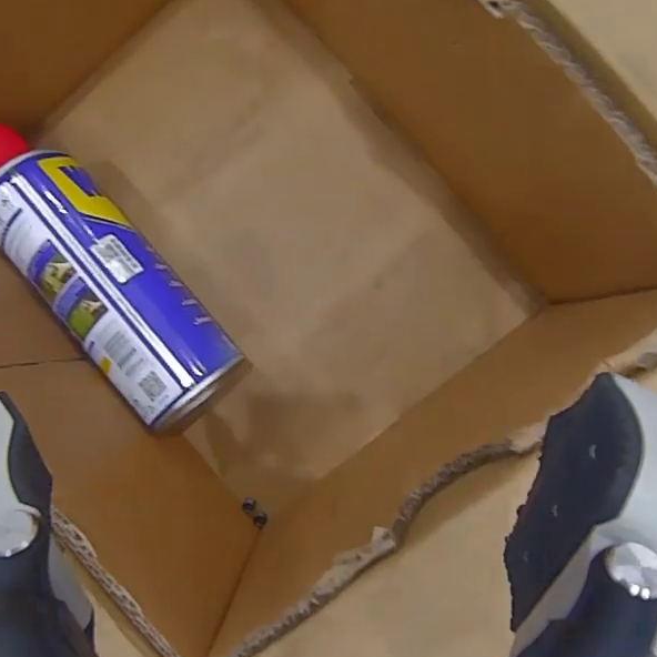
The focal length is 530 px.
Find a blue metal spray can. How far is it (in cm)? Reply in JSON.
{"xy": [110, 281], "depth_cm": 26.8}
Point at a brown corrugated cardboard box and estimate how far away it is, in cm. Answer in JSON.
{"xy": [514, 27], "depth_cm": 16.3}
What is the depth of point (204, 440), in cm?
33.2
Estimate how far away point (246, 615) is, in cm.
20.1
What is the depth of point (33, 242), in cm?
27.1
